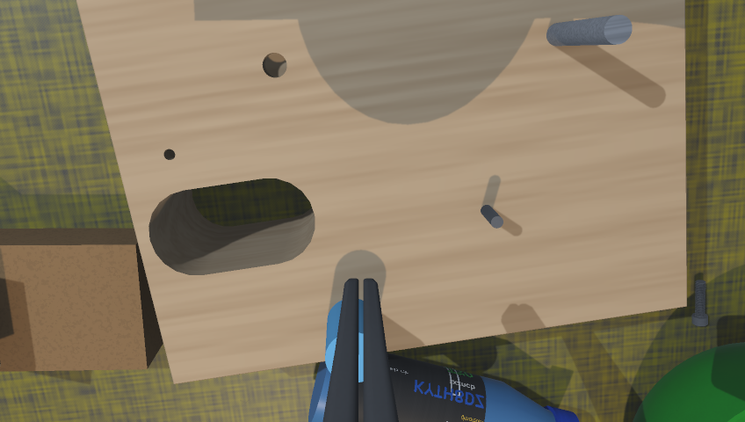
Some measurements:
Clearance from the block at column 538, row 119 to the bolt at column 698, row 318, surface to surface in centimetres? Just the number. 4.7
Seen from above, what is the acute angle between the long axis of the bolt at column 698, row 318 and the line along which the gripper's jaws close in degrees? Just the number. 82
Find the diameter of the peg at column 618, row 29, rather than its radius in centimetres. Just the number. 0.8
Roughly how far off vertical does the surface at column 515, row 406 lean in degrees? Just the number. 30
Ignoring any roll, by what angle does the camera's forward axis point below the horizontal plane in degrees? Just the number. 75
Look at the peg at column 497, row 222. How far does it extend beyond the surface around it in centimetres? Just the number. 1.7
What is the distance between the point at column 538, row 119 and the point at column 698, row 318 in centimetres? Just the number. 17.5
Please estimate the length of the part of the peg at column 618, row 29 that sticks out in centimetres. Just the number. 5.1
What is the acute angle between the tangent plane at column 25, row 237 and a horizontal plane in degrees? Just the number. 90
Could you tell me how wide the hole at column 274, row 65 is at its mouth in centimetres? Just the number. 0.9
